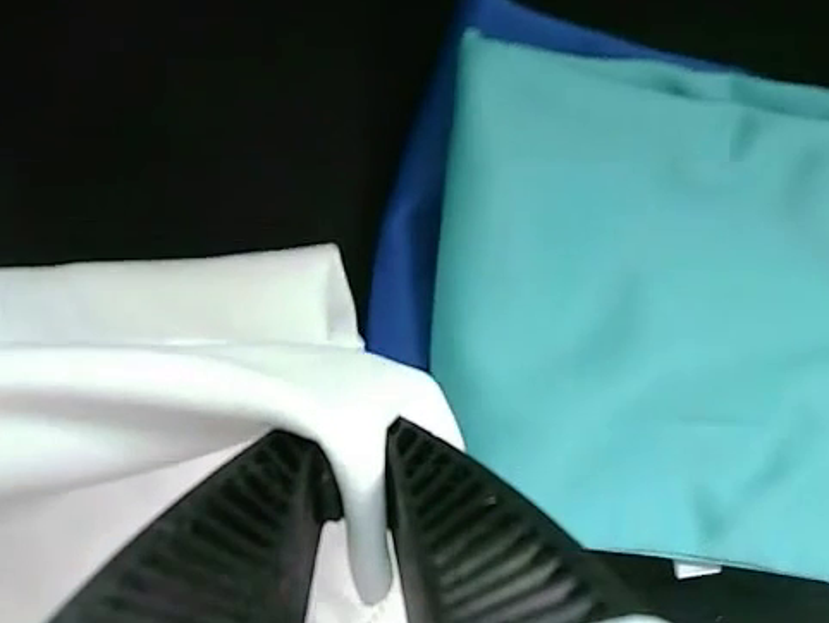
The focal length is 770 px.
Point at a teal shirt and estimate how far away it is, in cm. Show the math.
Pixel: (675, 300)
Endpoints: (666, 554), (734, 76)
Size in the image = √((734 - 666)² + (554 - 76)²) = 483 px
Actual size ≈ 14.4 cm
Distance = focal length · actual size / size in the image = 770 · 14.4 / 483 = 23.0 cm
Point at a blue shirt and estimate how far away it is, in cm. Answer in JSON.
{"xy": [417, 231], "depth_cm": 23.7}
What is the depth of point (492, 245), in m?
0.22
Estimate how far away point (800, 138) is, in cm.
23.5
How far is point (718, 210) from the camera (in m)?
0.23
